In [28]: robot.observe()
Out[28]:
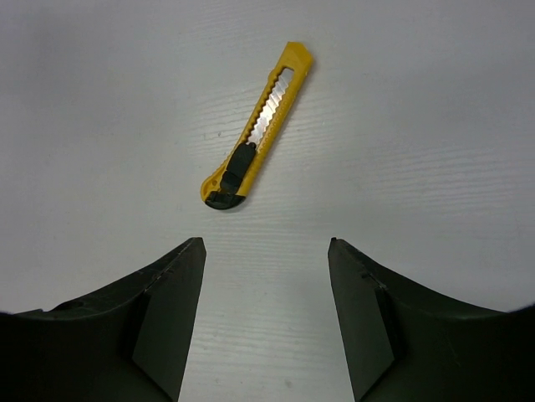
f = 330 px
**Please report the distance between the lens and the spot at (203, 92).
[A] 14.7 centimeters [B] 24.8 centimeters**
B

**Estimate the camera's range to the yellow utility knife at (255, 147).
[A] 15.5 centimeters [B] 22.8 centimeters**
B

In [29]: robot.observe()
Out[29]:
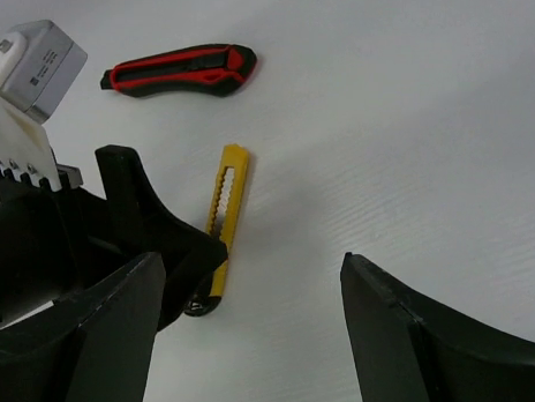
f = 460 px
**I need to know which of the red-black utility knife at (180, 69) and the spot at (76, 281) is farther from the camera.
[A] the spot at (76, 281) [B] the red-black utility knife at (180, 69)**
B

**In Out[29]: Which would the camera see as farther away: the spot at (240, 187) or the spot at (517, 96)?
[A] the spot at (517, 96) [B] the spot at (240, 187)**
B

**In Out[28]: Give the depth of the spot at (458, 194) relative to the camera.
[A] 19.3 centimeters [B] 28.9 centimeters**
A

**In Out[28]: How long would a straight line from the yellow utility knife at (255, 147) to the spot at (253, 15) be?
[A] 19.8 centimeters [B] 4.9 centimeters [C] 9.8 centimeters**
C

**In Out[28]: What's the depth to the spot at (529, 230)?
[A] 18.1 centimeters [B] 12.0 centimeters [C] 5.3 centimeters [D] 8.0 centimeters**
A

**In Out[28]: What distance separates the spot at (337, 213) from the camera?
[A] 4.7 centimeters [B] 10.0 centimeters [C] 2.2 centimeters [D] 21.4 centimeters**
D

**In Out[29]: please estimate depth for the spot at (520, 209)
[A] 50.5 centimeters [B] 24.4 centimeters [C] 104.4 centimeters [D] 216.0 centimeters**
B

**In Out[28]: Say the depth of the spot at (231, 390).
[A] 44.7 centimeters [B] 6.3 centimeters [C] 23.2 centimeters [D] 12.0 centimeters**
C

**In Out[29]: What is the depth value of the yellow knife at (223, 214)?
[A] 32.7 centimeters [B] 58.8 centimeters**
A

